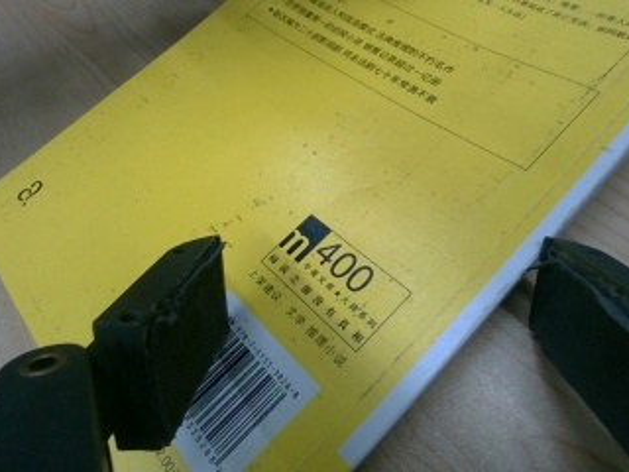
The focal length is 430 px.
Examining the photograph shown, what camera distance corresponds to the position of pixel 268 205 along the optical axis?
13.3 centimetres

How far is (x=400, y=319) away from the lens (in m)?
0.10

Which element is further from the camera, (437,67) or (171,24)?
(171,24)

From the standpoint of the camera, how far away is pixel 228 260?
12.7cm

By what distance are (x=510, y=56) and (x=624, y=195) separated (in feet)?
0.19

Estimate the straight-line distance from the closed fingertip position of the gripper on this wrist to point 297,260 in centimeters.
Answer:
2.0

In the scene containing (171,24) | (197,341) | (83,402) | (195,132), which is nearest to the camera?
(83,402)

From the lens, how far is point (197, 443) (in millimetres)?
112

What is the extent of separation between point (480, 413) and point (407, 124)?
86 millimetres

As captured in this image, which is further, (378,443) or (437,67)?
(437,67)

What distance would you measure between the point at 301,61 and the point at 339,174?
6.7 cm

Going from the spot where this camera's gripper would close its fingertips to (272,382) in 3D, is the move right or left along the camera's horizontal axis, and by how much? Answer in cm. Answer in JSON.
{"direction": "left", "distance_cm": 2.6}

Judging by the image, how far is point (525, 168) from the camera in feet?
0.35

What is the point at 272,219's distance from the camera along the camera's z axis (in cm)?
12.8

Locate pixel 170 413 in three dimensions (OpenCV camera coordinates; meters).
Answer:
(-0.023, 0.029, 0.070)

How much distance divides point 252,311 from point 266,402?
0.03 metres

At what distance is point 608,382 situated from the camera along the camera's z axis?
0.07 m

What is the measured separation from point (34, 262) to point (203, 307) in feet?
0.38

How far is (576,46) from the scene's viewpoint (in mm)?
130

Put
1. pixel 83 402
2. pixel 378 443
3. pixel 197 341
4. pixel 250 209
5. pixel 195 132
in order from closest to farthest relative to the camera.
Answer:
pixel 83 402
pixel 197 341
pixel 378 443
pixel 250 209
pixel 195 132

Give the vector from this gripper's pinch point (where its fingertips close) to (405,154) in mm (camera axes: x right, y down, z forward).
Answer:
(11, -31, 13)

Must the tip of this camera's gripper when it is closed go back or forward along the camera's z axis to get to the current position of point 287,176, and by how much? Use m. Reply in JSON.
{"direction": "forward", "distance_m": 0.026}

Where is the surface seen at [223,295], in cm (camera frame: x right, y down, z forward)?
(-2.0, 1.3, 9.5)

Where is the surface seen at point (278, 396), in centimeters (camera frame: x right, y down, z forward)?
(-0.9, 3.9, 10.6)

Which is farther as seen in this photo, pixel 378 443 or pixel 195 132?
pixel 195 132

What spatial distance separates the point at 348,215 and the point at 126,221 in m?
0.09

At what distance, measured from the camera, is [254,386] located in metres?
0.12
